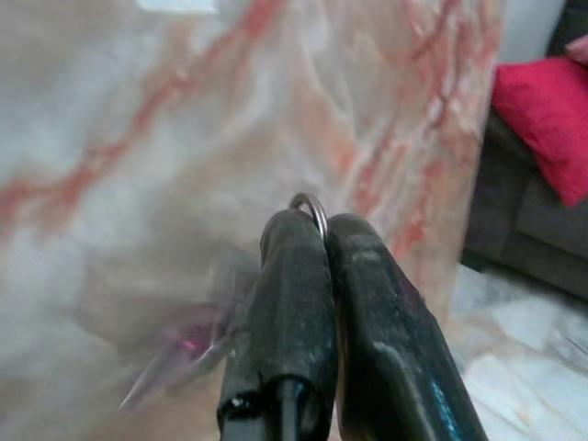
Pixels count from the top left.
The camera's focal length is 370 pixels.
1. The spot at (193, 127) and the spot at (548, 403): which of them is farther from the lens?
The spot at (548, 403)
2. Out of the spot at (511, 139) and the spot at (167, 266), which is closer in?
The spot at (167, 266)
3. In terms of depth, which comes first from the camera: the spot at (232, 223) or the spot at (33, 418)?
The spot at (33, 418)
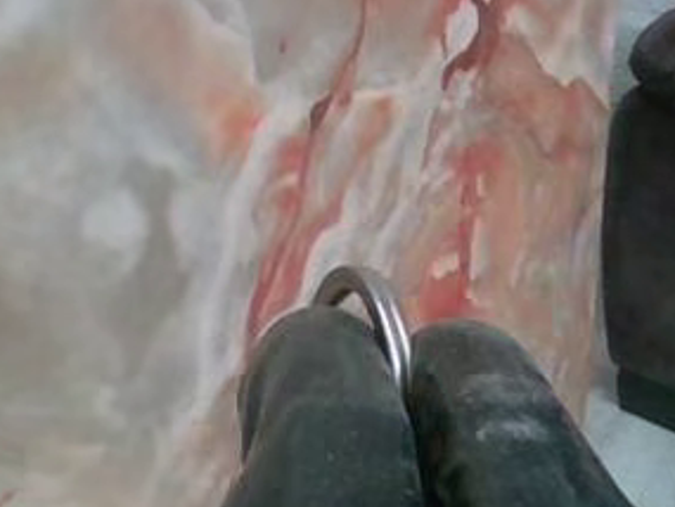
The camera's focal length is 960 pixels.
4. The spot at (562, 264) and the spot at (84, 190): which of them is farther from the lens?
The spot at (562, 264)
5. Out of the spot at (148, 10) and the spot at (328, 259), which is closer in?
The spot at (148, 10)
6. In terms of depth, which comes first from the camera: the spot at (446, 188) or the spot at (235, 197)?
The spot at (235, 197)
